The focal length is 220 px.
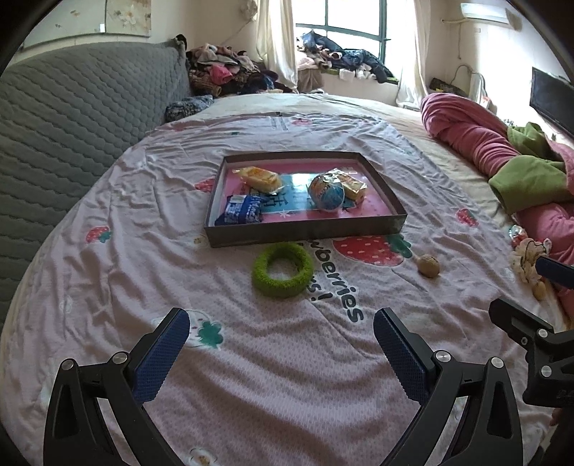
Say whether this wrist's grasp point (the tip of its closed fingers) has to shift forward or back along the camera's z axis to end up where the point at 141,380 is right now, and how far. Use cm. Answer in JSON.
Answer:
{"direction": "back", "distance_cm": 7.4}

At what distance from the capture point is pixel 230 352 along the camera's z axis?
19.1 centimetres

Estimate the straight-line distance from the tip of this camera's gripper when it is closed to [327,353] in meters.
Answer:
0.098

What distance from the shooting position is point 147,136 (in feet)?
2.115

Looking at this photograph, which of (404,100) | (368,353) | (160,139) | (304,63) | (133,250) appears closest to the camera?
(368,353)

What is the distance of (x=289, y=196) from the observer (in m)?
0.373

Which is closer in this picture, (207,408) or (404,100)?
(207,408)

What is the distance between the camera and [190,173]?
0.439 meters

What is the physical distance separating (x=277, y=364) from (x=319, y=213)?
231 millimetres

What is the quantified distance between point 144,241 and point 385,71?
10.482 ft

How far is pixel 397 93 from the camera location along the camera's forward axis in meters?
2.135

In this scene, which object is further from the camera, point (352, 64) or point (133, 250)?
point (352, 64)

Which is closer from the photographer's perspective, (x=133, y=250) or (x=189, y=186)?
(x=133, y=250)

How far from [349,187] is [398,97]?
2.945 m

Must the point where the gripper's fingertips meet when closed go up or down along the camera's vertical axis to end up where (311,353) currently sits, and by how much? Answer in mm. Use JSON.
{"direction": "down", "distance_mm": 66}

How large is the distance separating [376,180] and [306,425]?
40.7 centimetres

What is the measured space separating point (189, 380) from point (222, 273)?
0.135 m

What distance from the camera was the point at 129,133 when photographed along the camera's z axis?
0.661 metres

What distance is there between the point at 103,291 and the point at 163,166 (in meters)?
0.363

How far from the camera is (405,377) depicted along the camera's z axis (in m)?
0.069

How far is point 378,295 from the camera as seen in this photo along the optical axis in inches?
9.08

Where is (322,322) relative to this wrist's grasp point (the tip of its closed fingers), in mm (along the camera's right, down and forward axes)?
(39, 42, 83)

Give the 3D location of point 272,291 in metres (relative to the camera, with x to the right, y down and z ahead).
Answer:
(-0.012, 0.048, 0.232)

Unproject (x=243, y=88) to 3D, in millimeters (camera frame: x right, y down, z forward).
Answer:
(-322, -1265, 1428)

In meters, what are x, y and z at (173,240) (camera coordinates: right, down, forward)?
(-0.163, -0.008, 0.300)

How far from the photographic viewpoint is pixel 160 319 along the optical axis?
0.678 ft

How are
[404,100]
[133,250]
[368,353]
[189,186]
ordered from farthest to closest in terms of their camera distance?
[404,100] → [189,186] → [133,250] → [368,353]
